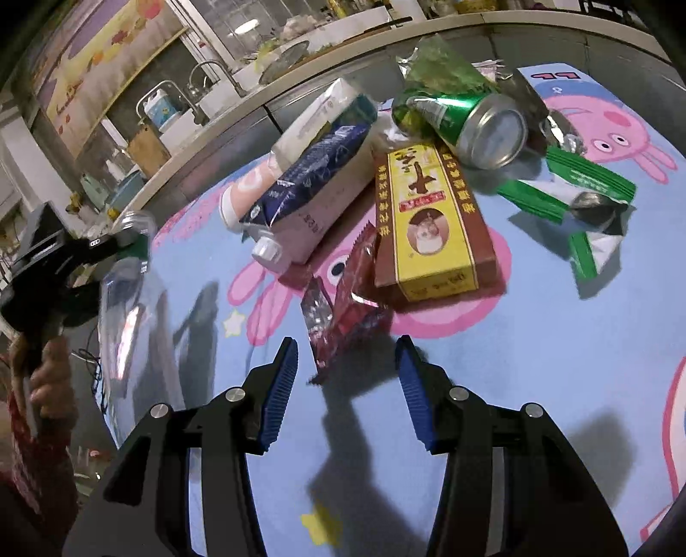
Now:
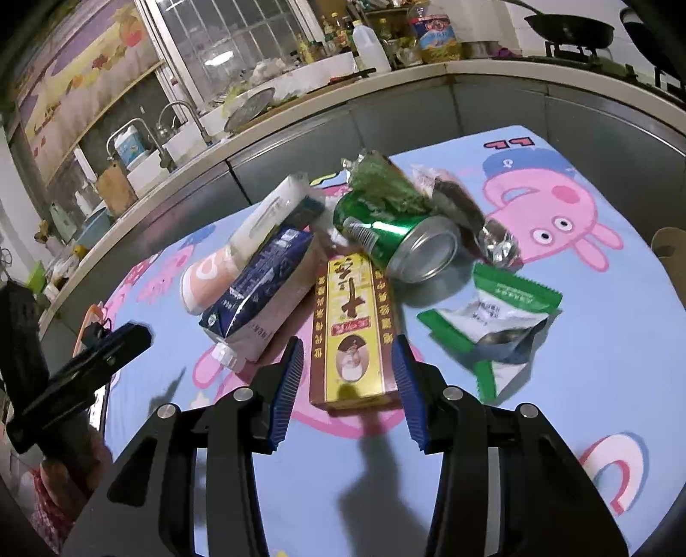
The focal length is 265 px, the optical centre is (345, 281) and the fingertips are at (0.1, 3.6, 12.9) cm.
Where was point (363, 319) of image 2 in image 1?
[436, 193]
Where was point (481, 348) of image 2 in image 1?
[573, 217]
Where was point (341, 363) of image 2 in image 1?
[415, 236]
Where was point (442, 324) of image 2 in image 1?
[527, 192]
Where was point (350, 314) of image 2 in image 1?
[419, 191]
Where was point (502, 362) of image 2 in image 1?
[599, 232]
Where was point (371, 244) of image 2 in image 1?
[439, 115]
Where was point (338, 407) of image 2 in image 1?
[411, 295]
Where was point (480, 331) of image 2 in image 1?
[572, 192]
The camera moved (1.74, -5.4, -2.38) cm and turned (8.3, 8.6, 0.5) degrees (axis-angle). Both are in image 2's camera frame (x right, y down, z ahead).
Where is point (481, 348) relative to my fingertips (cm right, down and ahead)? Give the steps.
In image 1: (573, 217)
Lens distortion: too large to triangulate
Depth by eye ≈ 12.6 cm
Right of the camera ≈ 7.4 cm
Down from the camera ≈ 3.6 cm
From the fingertips = (right, down, depth) - fingertips = (7.4, 3.6, 12.6) - (0.1, 3.6, 12.9) = (7.3, 0.0, -0.3) cm
Would the fingertips close on that exact spot? no
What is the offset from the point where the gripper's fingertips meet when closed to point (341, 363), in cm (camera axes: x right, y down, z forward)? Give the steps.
In image 1: (415, 236)
Lens distortion: small
Corrected for the turn = (415, 236) rotated by (-8.3, -8.6, -0.5) degrees = (373, 275)
Shift in y = 275 - 363 = -88 px
Pixels from centre = 275 - 281 = -6 px
Depth = (focal length × move down - pixels from centre × move ahead) / shift = (265 × (-5.4) - (-6) × (-2.38)) / (-88) = (-1431 - 14.28) / (-88) = -1445.28 / (-88) = 16.4 cm
Right of the camera = (x - centre x) × depth / focal length = (341 - 345) × 16.4 / 265 = -0.2 cm
Down from the camera = (y - centre y) × depth / focal length = (363 - 281) × 16.4 / 265 = 5.1 cm
From the fingertips = (right, down, depth) - fingertips = (-0.2, 5.1, 16.4) - (0.1, 3.6, 12.9) = (-0.3, 1.5, 3.5) cm
Would the fingertips close on that exact spot? no
